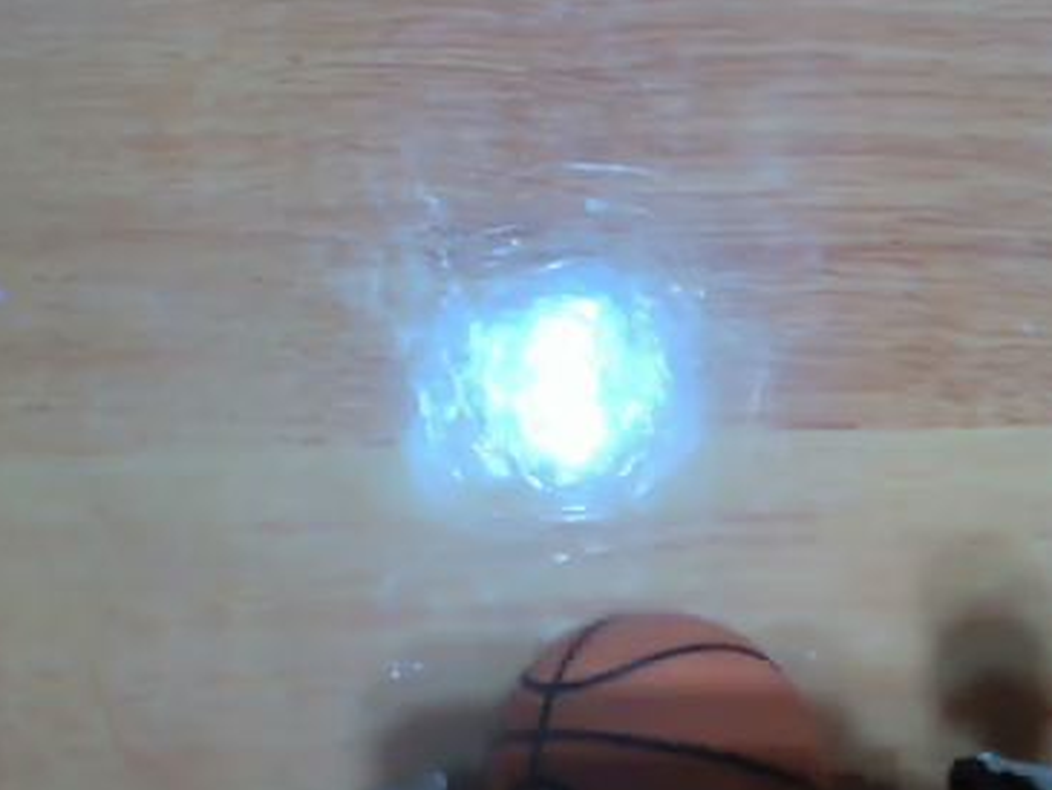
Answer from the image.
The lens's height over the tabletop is 0.273 meters.
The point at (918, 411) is 0.000 meters above the tabletop.
